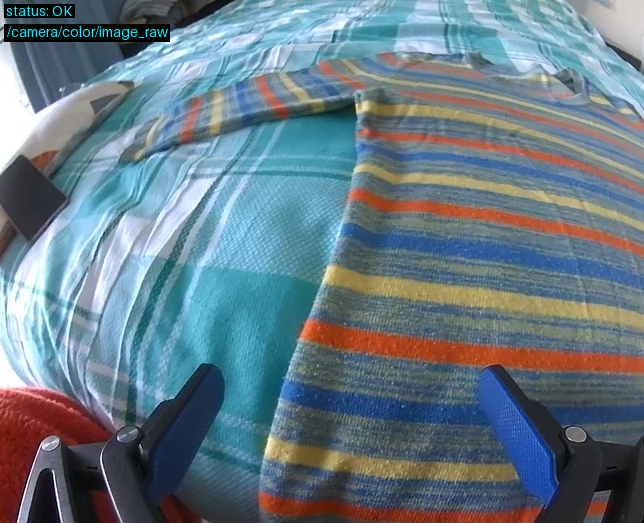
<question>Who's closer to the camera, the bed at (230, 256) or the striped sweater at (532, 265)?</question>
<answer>striped sweater</answer>
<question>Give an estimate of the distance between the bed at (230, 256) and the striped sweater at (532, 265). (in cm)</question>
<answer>16.4</answer>
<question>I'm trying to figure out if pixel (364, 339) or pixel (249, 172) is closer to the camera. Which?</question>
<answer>pixel (364, 339)</answer>
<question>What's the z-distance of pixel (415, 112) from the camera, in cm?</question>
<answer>23.2</answer>
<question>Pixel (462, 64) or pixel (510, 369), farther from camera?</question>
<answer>pixel (462, 64)</answer>
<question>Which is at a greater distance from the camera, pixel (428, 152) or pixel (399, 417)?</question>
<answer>pixel (428, 152)</answer>
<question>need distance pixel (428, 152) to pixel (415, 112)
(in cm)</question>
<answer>5.7</answer>
